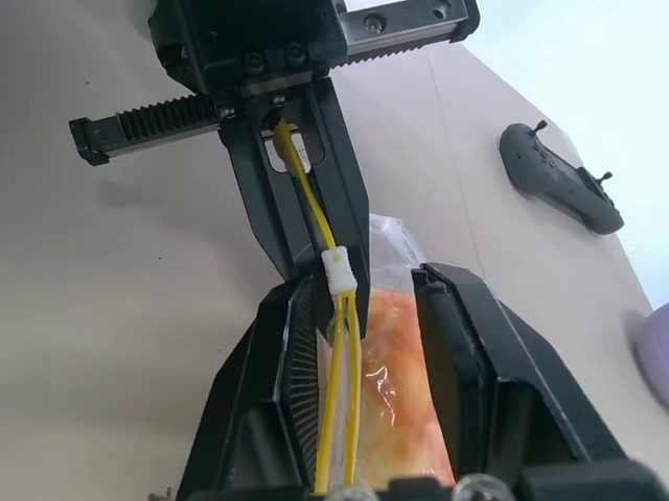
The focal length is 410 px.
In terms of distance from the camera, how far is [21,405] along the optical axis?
3.94 inches

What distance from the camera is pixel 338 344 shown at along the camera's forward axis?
0.316ft

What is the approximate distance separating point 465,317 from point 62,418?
0.102 m

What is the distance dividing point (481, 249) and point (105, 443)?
0.821 ft

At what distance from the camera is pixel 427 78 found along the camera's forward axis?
0.383 metres

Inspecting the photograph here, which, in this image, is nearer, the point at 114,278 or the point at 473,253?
the point at 114,278

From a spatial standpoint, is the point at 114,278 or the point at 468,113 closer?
the point at 114,278

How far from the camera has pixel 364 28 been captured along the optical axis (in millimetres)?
109

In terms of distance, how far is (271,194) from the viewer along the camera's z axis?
0.388ft

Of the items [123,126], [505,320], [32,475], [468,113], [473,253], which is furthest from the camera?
[468,113]

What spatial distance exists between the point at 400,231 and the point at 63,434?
0.561 ft

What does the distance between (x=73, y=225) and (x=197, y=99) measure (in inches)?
2.14

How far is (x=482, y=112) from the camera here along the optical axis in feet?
1.453

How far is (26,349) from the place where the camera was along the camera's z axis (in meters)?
0.106

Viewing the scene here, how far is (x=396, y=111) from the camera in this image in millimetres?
311

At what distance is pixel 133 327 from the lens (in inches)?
4.89

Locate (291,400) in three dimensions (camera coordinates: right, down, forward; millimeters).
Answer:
(-6, 23, 64)

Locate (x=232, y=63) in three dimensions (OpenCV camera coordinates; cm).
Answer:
(-2.4, -4.6, 10.0)

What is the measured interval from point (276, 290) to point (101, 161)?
0.082 m

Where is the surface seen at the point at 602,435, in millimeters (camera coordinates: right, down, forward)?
(36, 25, 54)

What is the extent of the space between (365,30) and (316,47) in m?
0.016

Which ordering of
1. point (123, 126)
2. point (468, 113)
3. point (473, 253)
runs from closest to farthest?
point (123, 126), point (473, 253), point (468, 113)

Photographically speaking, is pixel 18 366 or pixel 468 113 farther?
pixel 468 113
